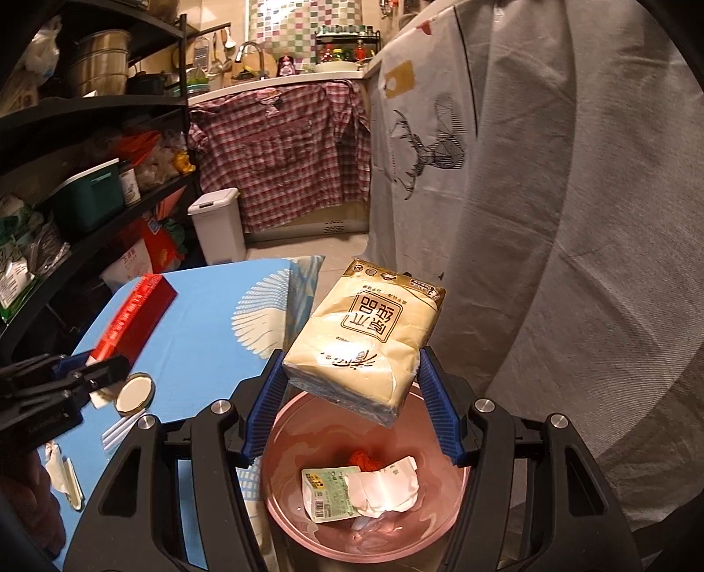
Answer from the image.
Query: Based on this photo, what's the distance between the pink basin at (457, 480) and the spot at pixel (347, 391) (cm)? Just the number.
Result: 27.5
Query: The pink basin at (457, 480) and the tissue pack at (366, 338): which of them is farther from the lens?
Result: pink basin
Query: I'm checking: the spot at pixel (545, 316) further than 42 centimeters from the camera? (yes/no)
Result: no
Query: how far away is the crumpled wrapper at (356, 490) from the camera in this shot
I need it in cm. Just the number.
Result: 36.0
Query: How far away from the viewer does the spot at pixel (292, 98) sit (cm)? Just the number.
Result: 93.7
